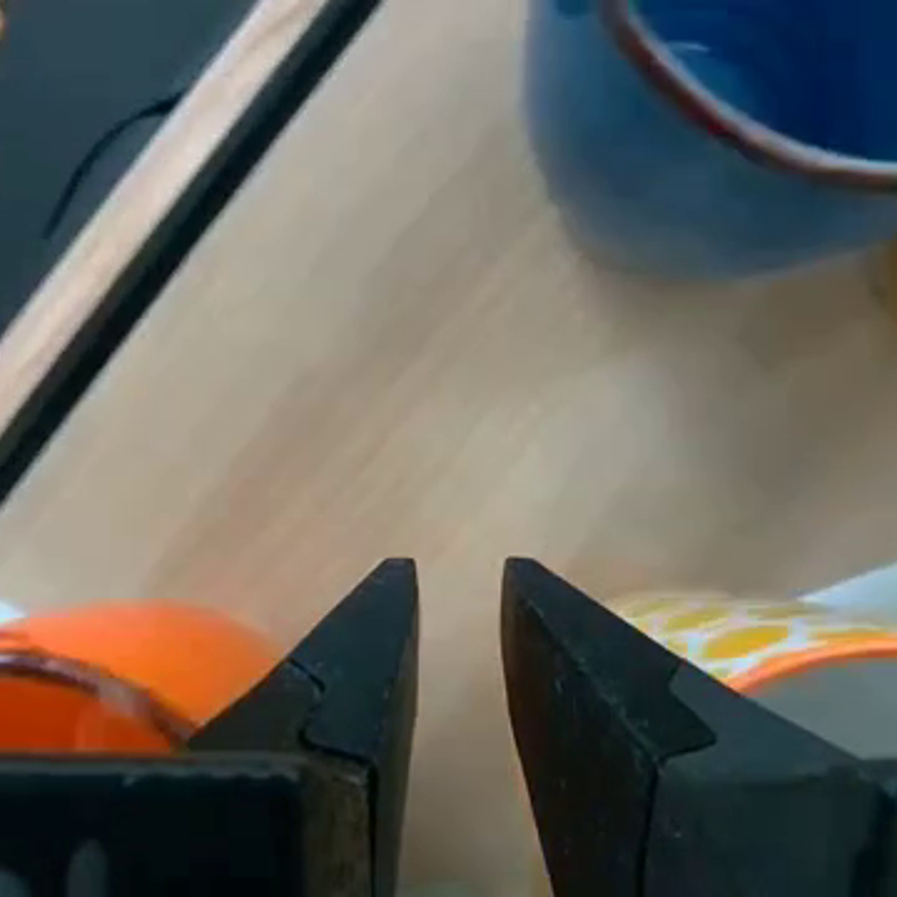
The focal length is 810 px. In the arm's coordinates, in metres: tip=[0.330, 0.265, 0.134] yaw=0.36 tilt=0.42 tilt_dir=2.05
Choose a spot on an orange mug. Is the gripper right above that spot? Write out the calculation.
Orange mug: at (18, 673)
Where the gripper would land: (455, 558)
Offset right in the image ≈ -0.061 m
Offset up in the image ≈ -0.010 m
Image right, in the arm's axes = (cos(yaw), sin(yaw)) = (cos(0.36), sin(0.36)) = (0.936, 0.352)
Image up, in the arm's axes = (-sin(yaw), cos(yaw)) = (-0.352, 0.936)
Move = offset right × image right + offset up × image up = -0.061 × (0.936, 0.352) + (-0.010) × (-0.352, 0.936) = (-0.054, -0.031) m
New position = tip + move = (0.330, 0.265) + (-0.054, -0.031) = (0.276, 0.234) m
Length of the move = √((-0.054)² + (-0.031)²) = 0.062 m
Lined up (within 0.02 m)? 0.062 ≥ 0.02, so no
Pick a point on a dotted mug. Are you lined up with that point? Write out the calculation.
Dotted mug: at (888, 661)
Where the gripper would land: (455, 558)
Offset right in the image ≈ 0.051 m
Offset up in the image ≈ -0.006 m
Image right, in the arm's axes = (cos(yaw), sin(yaw)) = (cos(0.36), sin(0.36)) = (0.936, 0.352)
Image up, in the arm's axes = (-sin(yaw), cos(yaw)) = (-0.352, 0.936)
Move = offset right × image right + offset up × image up = 0.051 × (0.936, 0.352) + (-0.006) × (-0.352, 0.936) = (0.050, 0.012) m
New position = tip + move = (0.330, 0.265) + (0.050, 0.012) = (0.380, 0.277) m
Length of the move = √(0.050² + 0.012²) = 0.051 m
Lined up (within 0.02 m)? 0.051 ≥ 0.02, so no
